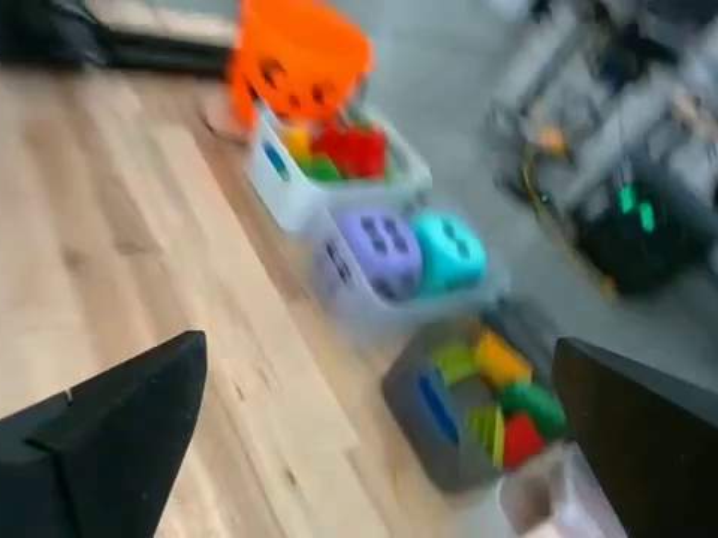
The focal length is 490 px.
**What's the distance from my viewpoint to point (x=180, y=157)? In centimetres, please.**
The camera is 54.0 centimetres from point (x=180, y=157).

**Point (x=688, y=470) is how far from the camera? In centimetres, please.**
Maybe 7.3 centimetres.

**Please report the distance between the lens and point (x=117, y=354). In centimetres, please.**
Around 36.4 centimetres.

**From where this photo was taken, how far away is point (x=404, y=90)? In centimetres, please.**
I'd say 331.9 centimetres.

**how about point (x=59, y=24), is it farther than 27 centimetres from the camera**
yes

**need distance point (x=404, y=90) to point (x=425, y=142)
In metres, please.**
That's roughly 0.593 metres.

